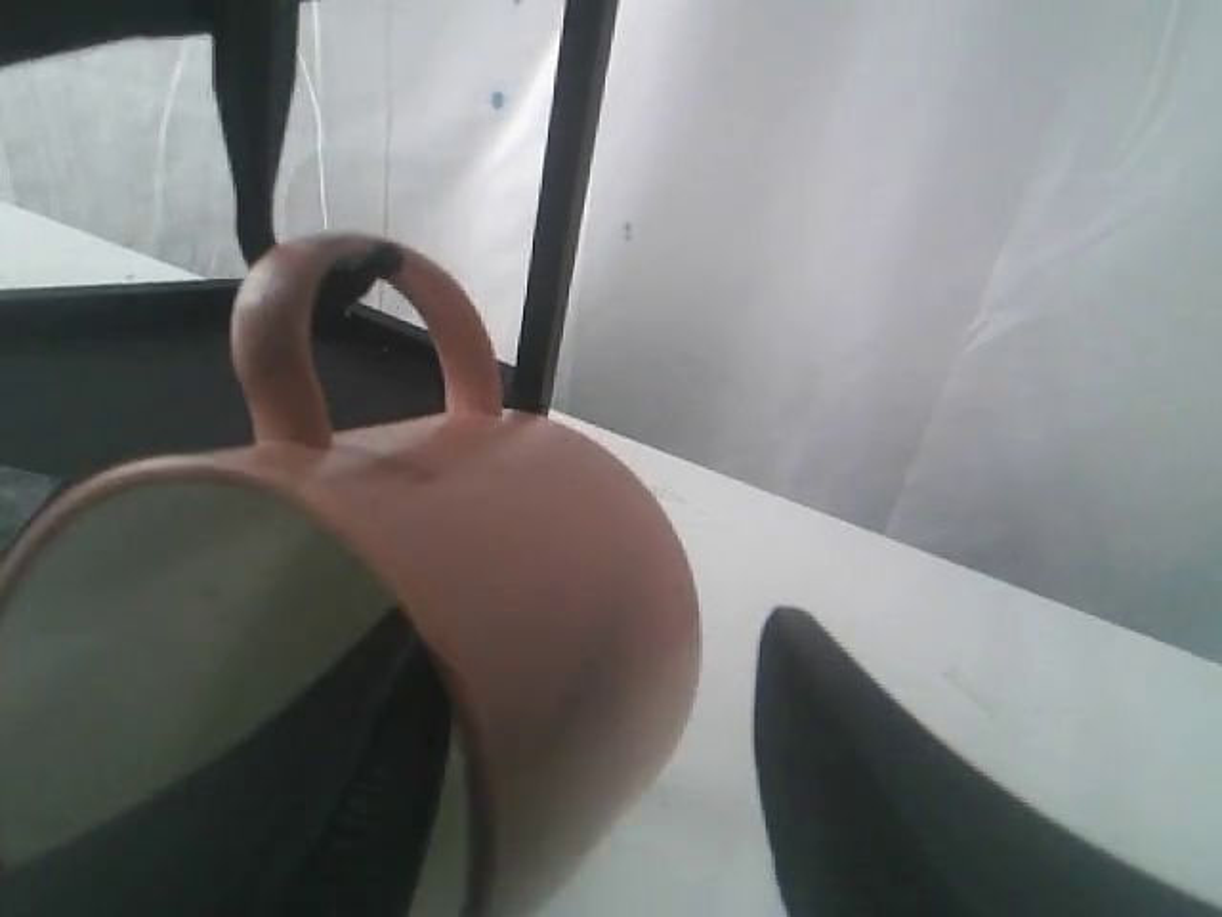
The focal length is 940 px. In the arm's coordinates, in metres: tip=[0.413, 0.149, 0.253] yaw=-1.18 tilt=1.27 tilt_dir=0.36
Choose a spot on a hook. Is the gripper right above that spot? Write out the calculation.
Hook: at (367, 256)
Spot straight below the gripper: below the picture
Gap right in the picture ~ -0.037 m
Gap up in the picture ~ 0.042 m
Picture right, in the arm's axes = (cos(yaw), sin(yaw)) = (cos(-1.18), sin(-1.18)) = (0.381, -0.925)
Picture up, in the arm's axes = (-sin(yaw), cos(yaw)) = (0.925, 0.381)
Move = gap right * picture right + gap up * picture up = -0.037 * (0.381, -0.925) + 0.042 * (0.925, 0.381) = (0.025, 0.050) m
New position = tip + move = (0.413, 0.149) + (0.025, 0.050) = (0.438, 0.199) m
Distance to move = sqrt(0.025**2 + 0.050**2) = 0.056 m
Lined up (within 0.02 m)? 0.056 >= 0.02, so no
